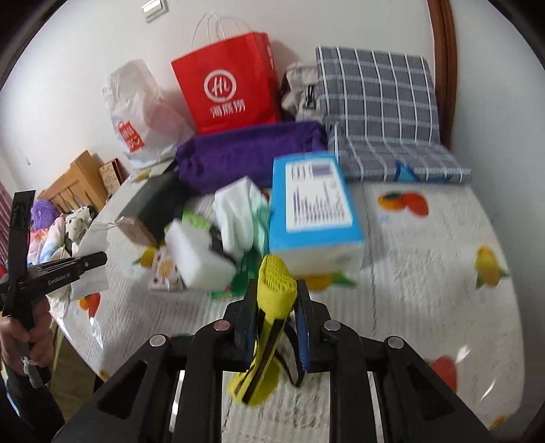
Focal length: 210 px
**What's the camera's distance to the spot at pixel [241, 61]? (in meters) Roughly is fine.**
0.35

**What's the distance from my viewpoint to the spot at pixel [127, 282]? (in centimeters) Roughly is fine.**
26

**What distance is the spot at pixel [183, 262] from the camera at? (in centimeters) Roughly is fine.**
18

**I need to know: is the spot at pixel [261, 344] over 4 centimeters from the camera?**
Yep.

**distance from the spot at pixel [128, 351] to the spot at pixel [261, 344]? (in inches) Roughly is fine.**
9

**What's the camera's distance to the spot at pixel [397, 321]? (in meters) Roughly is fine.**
0.17

